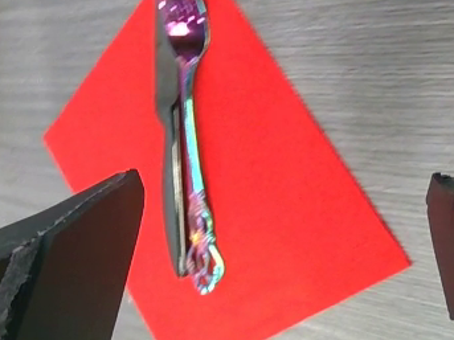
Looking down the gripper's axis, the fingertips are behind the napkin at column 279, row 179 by 7.2 centimetres.
